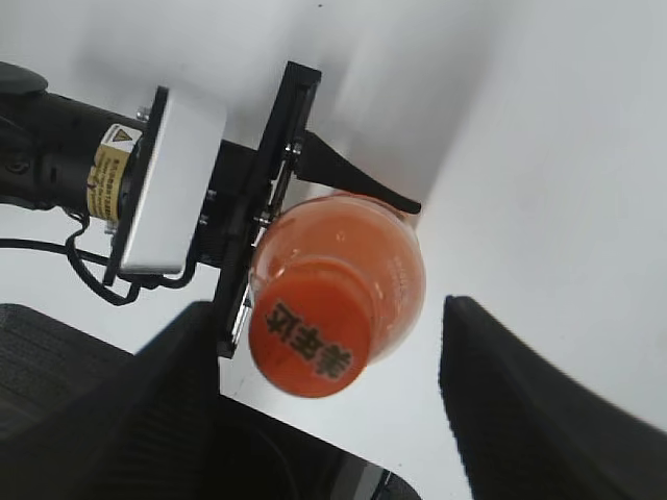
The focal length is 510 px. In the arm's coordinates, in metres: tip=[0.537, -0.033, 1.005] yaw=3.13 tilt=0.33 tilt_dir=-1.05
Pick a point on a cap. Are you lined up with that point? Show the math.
Cap: pixel (314, 331)
Where the gripper would land: (331, 337)
Offset right in the picture: about -0.004 m
Offset up in the picture: about 0.003 m
Picture right, in the arm's axes = (cos(yaw), sin(yaw)) = (cos(3.13), sin(3.13)) = (-1.000, 0.012)
Picture up, in the arm's axes = (-sin(yaw), cos(yaw)) = (-0.012, -1.000)
Move = offset right * picture right + offset up * picture up = -0.004 * (-1.000, 0.012) + 0.003 * (-0.012, -1.000) = (0.004, -0.003) m
New position = tip + move = (0.537, -0.033) + (0.004, -0.003) = (0.541, -0.036) m
Distance to move = sqrt(0.004^2 + (-0.003)^2) = 0.005 m
Lined up (within 0.02 m)? 0.005 < 0.02, so yes
